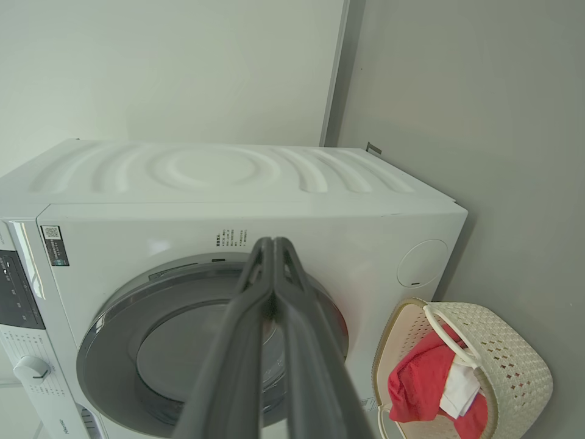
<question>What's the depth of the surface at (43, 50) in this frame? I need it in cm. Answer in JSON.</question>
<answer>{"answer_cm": 72.7}</answer>
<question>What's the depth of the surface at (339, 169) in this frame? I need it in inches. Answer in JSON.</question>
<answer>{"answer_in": 25.3}</answer>
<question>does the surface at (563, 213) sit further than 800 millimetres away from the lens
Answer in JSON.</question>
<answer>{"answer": false}</answer>
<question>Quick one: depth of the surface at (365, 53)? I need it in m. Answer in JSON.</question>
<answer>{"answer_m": 0.940}</answer>
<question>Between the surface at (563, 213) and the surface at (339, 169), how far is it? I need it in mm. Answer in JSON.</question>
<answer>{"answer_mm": 358}</answer>
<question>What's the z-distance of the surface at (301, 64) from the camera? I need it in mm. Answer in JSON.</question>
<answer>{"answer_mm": 877}</answer>
